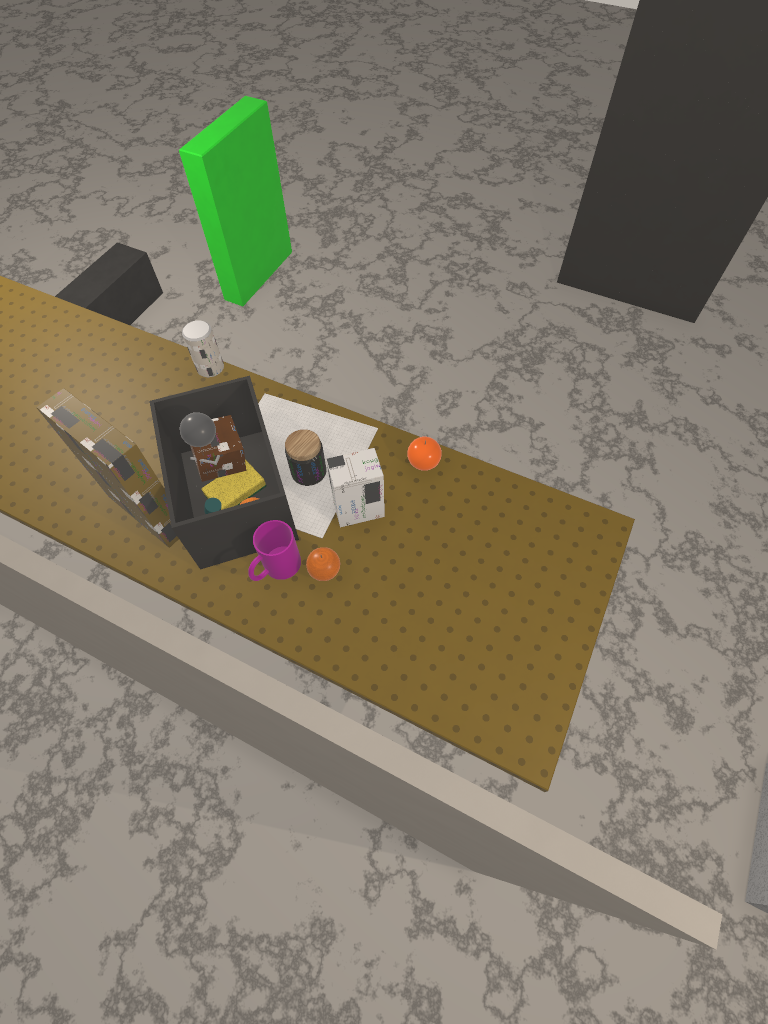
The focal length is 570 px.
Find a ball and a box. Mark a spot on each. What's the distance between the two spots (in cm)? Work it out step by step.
Ball: pixel (197, 429), depth ≈ 107.8 cm
Box: pixel (111, 462), depth ≈ 90.3 cm
Gap across the image ≈ 11.1 cm
Depth gap = 107.8 - 90.3 = 17.5 cm
Straight-line distance = √(gap across the image² + depth gap²) = √(11.1² + 17.5²) = 20.7 cm
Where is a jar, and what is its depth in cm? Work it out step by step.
Position in the image: (305, 457)
Edges: (300, 430), (311, 484)
Apparent size = √((311 - 300)² + (484 - 430)²) = 55 px
Real size ≈ 11.6 cm
Distance = focal length × real size / apparent size = 570 × 11.6 / 55 = 120.2 cm
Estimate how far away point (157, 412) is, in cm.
112.3
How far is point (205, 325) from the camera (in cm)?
129.5
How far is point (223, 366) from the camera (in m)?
1.387
